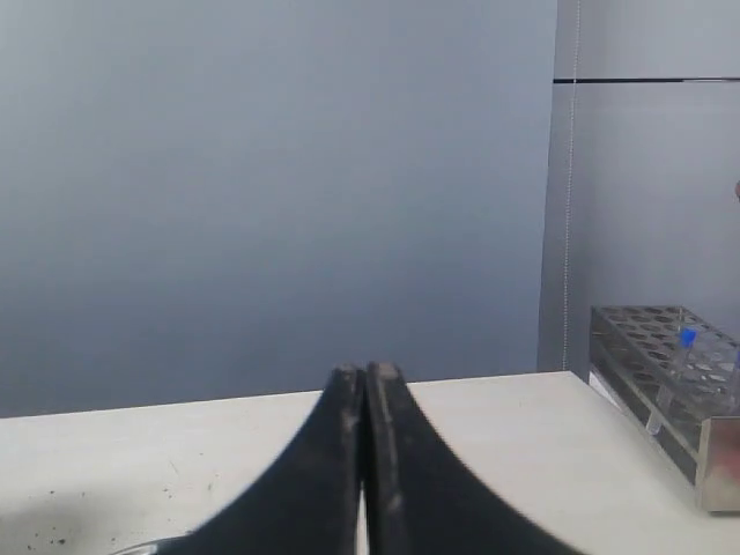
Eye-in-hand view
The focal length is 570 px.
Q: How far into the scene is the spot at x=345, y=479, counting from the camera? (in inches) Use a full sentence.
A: The spot at x=345, y=479 lies at roughly 3.0 inches from the camera.
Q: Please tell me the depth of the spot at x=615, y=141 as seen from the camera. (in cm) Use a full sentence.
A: The spot at x=615, y=141 is at a depth of 103.8 centimeters.
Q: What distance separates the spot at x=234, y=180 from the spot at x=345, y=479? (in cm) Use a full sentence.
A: Measured point to point, the spot at x=234, y=180 and the spot at x=345, y=479 are 93.3 centimeters apart.
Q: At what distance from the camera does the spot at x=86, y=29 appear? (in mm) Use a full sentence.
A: The depth of the spot at x=86, y=29 is 891 millimeters.
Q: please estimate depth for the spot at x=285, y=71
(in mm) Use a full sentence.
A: The distance from the camera to the spot at x=285, y=71 is 946 millimeters.
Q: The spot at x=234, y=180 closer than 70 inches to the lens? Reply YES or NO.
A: YES
